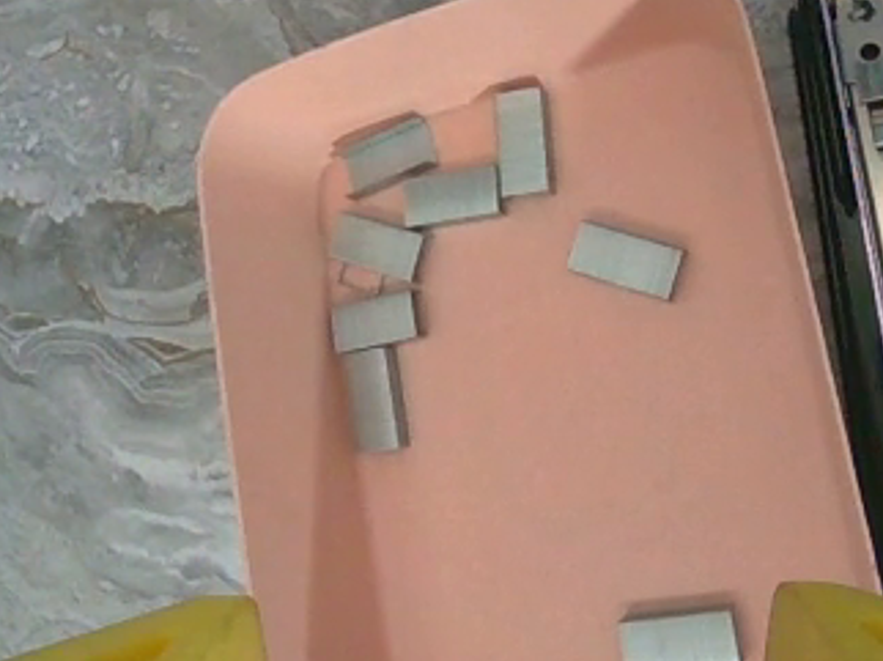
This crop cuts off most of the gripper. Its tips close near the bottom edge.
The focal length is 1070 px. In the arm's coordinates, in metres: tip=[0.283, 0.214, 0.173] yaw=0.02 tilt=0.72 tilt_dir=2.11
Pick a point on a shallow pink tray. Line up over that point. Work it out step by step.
Shallow pink tray: at (722, 486)
Spot straight below the gripper: (800, 506)
Gap right in the image: about -0.017 m
Gap up in the image: about 0.004 m
Image right, in the arm's axes = (cos(yaw), sin(yaw)) = (cos(0.02), sin(0.02)) = (1.000, 0.020)
Image up, in the arm's axes = (-sin(yaw), cos(yaw)) = (-0.020, 1.000)
Move = gap right * image right + gap up * image up = -0.017 * (1.000, 0.020) + 0.004 * (-0.020, 1.000) = (-0.017, 0.004) m
Target = tip + move = (0.283, 0.214) + (-0.017, 0.004) = (0.266, 0.218) m
Length of the move = sqrt((-0.017)^2 + 0.004^2) = 0.017 m
Lined up before the move (within 0.02 m)? 0.017 < 0.02, so yes
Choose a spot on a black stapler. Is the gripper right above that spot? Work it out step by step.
Black stapler: at (873, 100)
Spot straight below the gripper: (800, 506)
Gap right in the image: about 0.023 m
Gap up in the image: about 0.082 m
Image right, in the arm's axes = (cos(yaw), sin(yaw)) = (cos(0.02), sin(0.02)) = (1.000, 0.020)
Image up, in the arm's axes = (-sin(yaw), cos(yaw)) = (-0.020, 1.000)
Move = gap right * image right + gap up * image up = 0.023 * (1.000, 0.020) + 0.082 * (-0.020, 1.000) = (0.021, 0.082) m
Target = tip + move = (0.283, 0.214) + (0.021, 0.082) = (0.304, 0.296) m
Length of the move = sqrt(0.021^2 + 0.082^2) = 0.085 m
Lined up (within 0.02 m)? 0.085 >= 0.02, so no
